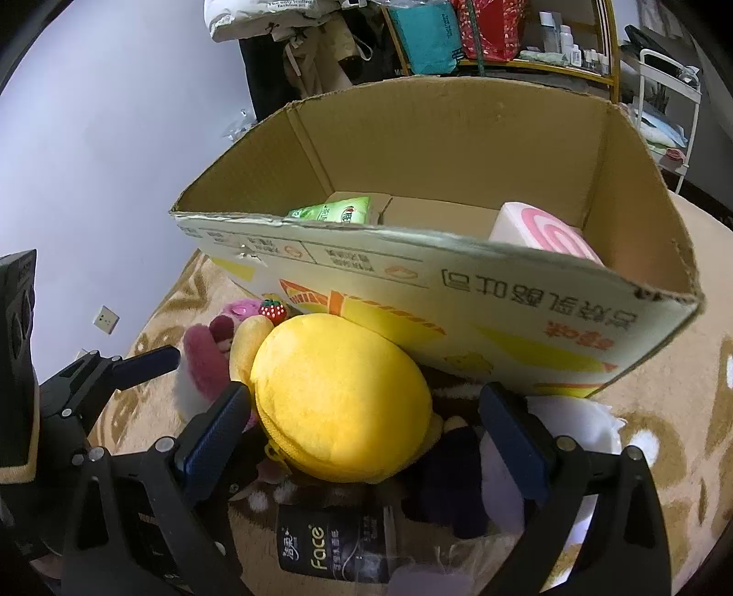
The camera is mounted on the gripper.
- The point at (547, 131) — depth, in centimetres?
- 12.6 cm.
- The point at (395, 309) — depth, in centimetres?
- 10.6 cm.
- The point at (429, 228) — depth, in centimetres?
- 21.5 cm.
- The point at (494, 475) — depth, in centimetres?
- 9.0 cm.
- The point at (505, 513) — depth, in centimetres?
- 8.0 cm.
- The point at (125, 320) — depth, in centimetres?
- 81.8 cm.
